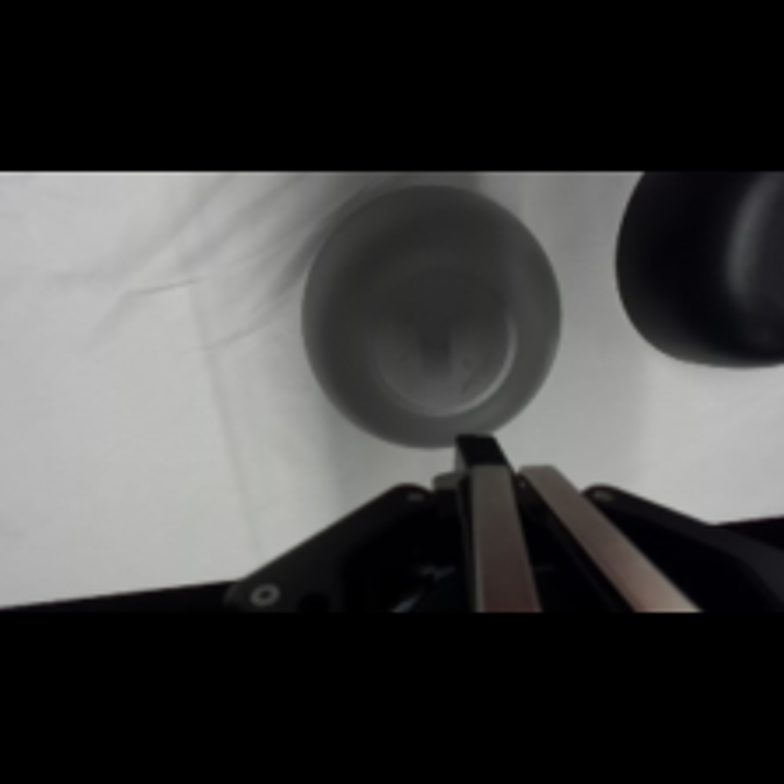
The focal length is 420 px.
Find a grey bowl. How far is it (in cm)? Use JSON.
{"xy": [432, 316], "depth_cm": 23.0}
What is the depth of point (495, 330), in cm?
23.7
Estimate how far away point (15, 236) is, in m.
0.268
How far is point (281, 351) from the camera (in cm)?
29.9
